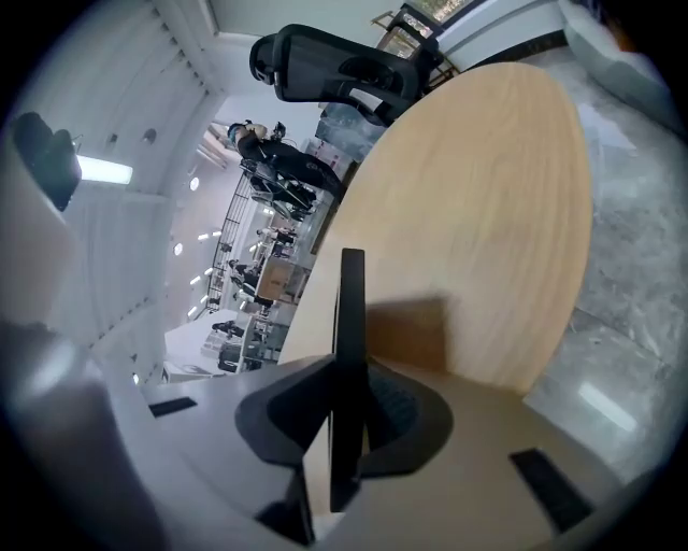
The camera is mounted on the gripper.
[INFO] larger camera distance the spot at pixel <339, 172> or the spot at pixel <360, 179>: the spot at pixel <339, 172>
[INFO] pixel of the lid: no lid in this image
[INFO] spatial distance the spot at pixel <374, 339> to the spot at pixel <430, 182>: 0.17m
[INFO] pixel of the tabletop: <484, 194>
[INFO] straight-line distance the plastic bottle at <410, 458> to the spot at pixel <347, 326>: not in the image
